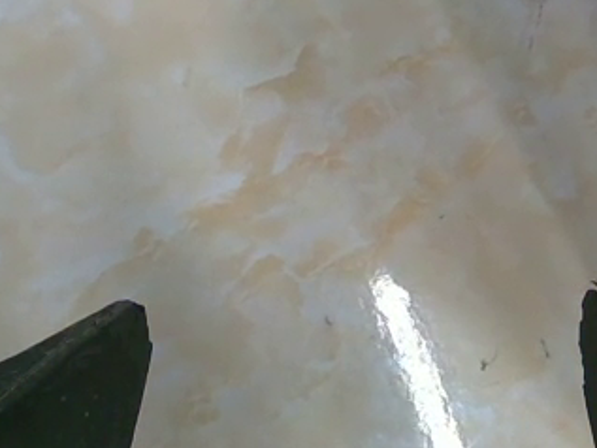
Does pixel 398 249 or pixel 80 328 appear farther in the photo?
pixel 398 249

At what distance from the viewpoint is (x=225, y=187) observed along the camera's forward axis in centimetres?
22.3

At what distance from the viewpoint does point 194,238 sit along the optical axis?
0.716 feet

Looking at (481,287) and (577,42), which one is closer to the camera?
(481,287)

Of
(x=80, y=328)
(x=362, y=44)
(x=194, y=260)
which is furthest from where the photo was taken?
(x=362, y=44)

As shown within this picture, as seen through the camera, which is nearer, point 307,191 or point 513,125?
point 307,191

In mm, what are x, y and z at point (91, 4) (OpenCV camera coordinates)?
(-62, -66, 226)

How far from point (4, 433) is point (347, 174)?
0.15 meters

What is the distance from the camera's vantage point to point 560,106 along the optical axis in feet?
0.84

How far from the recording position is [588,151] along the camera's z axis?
25.4cm

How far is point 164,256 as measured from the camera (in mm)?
216

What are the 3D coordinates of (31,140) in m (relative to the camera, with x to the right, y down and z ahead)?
(-0.075, -0.024, 0.214)

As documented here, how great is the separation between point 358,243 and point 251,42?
72 mm

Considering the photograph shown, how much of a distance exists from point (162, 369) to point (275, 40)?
4.23 inches

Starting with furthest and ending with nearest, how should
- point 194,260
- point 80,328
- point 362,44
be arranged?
point 362,44
point 194,260
point 80,328

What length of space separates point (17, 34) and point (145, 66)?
0.121ft

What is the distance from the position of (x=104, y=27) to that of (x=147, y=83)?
0.02 m

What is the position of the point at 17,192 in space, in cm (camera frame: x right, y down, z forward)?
(-7.8, -0.9, 21.1)

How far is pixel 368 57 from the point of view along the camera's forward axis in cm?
24.2

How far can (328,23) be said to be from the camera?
0.793ft

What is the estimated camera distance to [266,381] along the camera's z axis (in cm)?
21.5

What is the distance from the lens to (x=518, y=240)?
0.791ft

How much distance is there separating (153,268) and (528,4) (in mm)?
162
